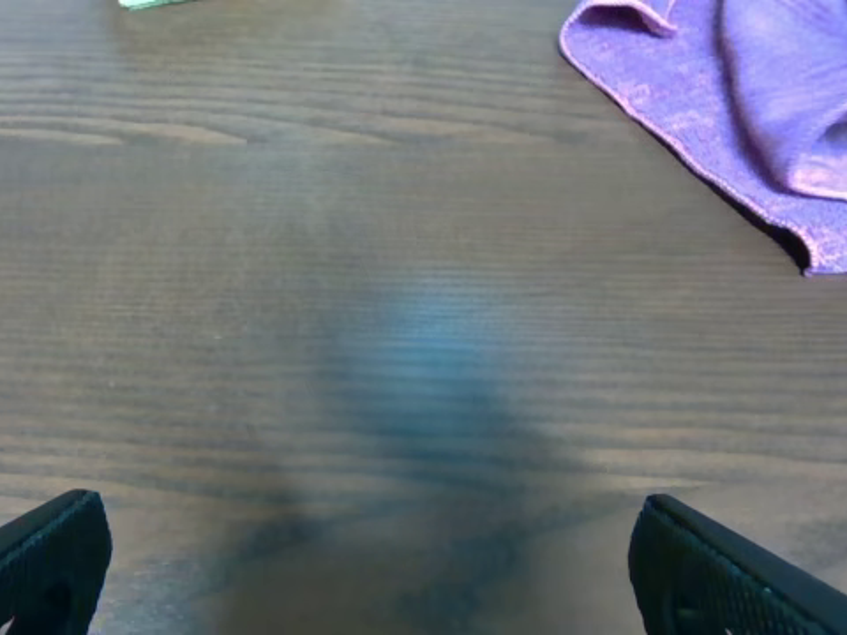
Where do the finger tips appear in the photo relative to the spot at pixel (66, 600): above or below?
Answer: Above.
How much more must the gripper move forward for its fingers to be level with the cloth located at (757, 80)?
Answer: 255 mm.
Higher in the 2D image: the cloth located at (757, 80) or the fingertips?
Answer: The cloth located at (757, 80).
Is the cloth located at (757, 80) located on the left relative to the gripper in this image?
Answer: No.
